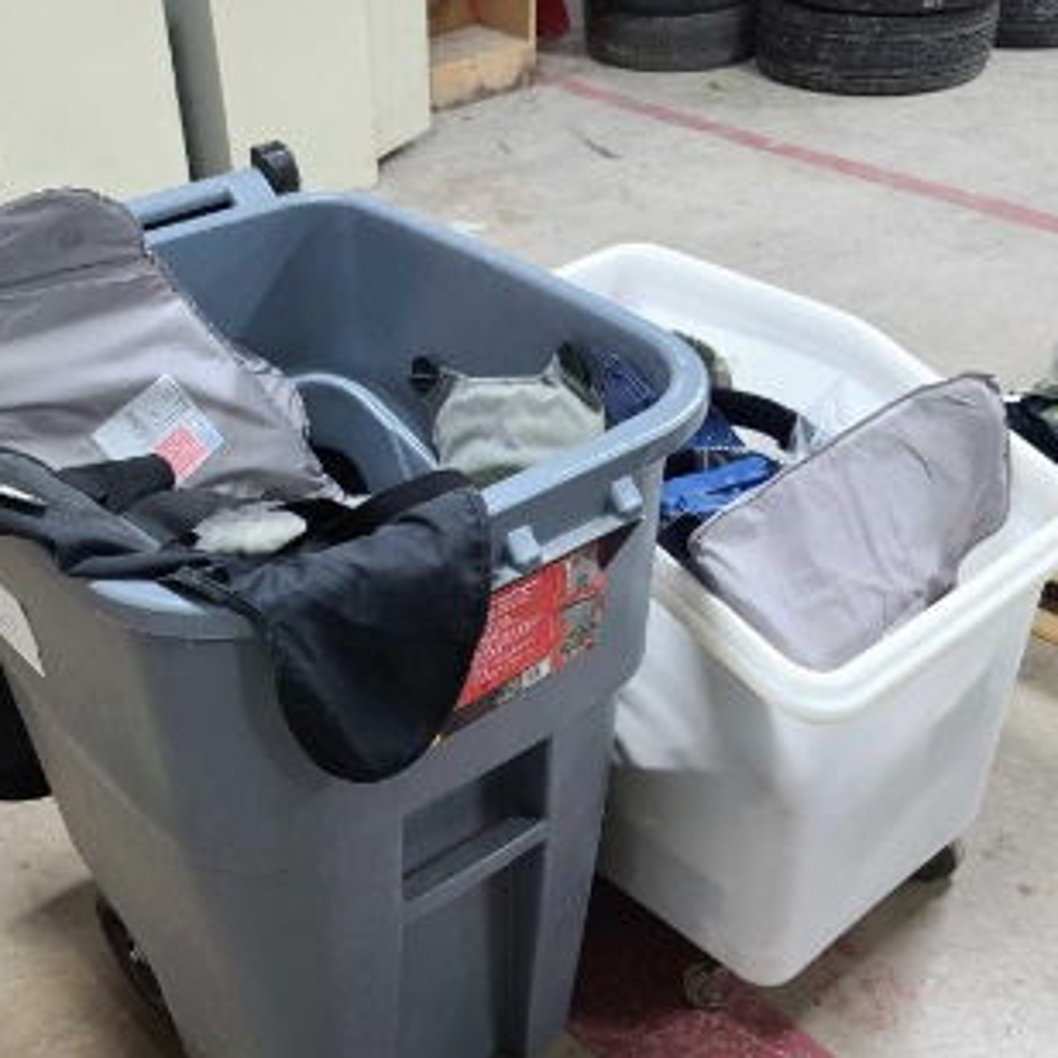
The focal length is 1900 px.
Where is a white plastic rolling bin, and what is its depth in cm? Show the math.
Position in the image: (774, 733)
Edge pixels: (795, 973), (822, 307)
Apparent size = √((822 − 795)² + (973 − 307)²) = 667 px
True size ≈ 66.6 cm
Depth = focal length × true size ÷ apparent size = 1900 × 66.6 ÷ 667 = 189.7 cm
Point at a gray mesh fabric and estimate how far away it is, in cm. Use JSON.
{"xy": [101, 352], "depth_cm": 182.7}
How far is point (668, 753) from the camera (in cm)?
190.0
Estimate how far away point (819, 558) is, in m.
1.772
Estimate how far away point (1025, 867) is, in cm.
225.7
